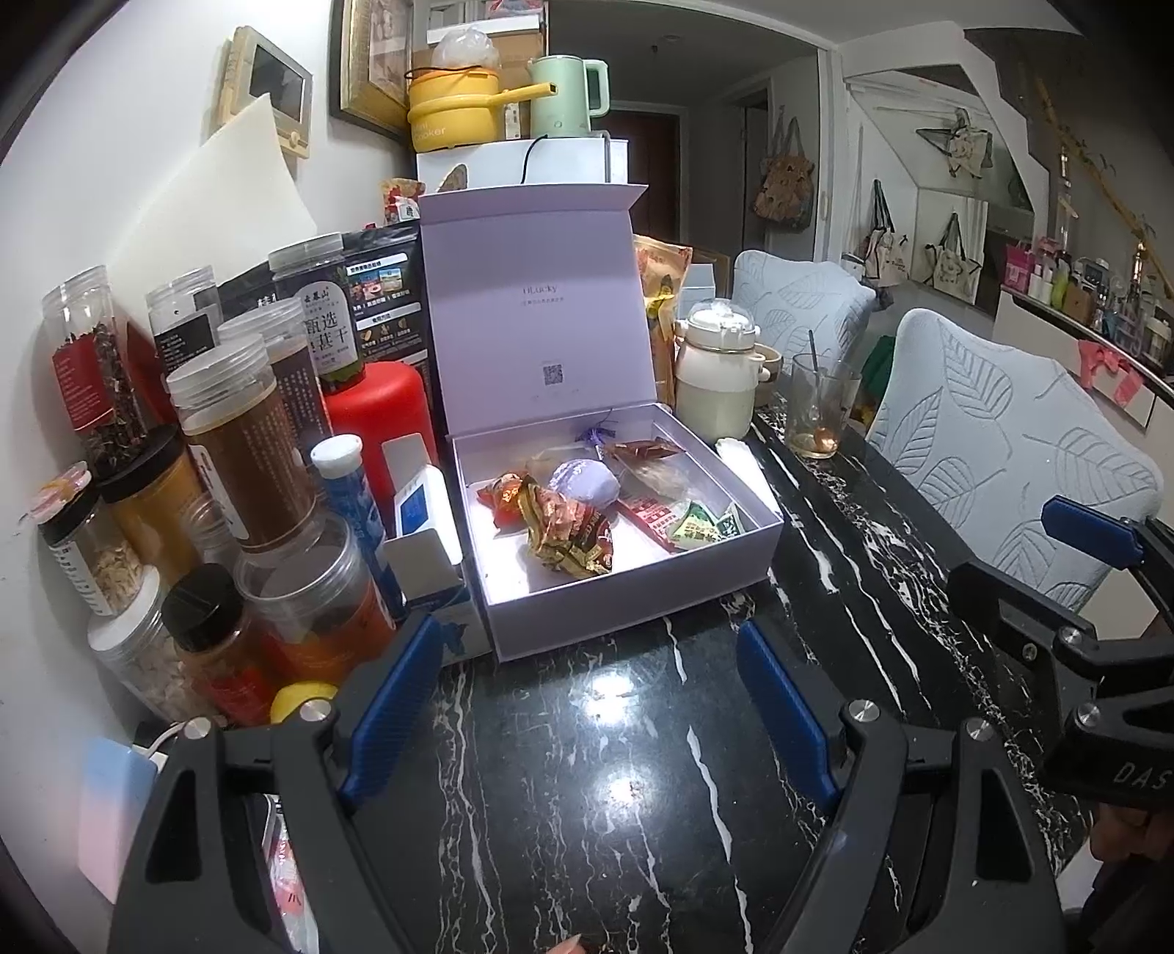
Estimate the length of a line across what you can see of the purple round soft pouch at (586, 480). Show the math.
Actual span ~ 5.8 cm
Opposite edges: (555, 470), (618, 492)
Span in pixels = sqrt((618 - 555)**2 + (492 - 470)**2) = 67 px
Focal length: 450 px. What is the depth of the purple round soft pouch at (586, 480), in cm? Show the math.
Depth = focal length * actual span / span in pixels = 450 * 5.8 / 67 = 39.0 cm
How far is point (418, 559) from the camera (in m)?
0.228
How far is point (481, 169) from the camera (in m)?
0.832
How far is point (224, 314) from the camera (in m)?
0.266
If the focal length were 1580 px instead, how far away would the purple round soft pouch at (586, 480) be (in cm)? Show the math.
Depth = focal length * actual span / span in pixels = 1580 * 5.8 / 67 = 136.8 cm
